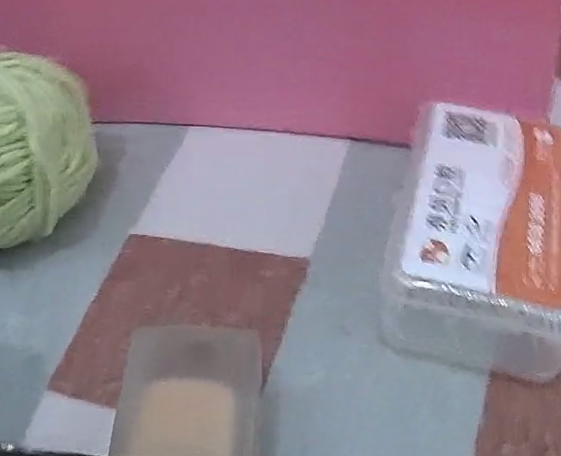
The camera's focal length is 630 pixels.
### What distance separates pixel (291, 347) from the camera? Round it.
approx. 8 inches

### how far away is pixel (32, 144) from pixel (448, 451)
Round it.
approx. 6 inches

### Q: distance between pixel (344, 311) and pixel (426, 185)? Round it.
approx. 2 inches

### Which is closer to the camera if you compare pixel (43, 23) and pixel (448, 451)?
pixel (448, 451)

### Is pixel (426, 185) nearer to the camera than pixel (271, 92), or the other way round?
pixel (426, 185)

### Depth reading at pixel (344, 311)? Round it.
approx. 8 inches

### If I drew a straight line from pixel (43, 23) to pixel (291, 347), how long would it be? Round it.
approx. 6 inches

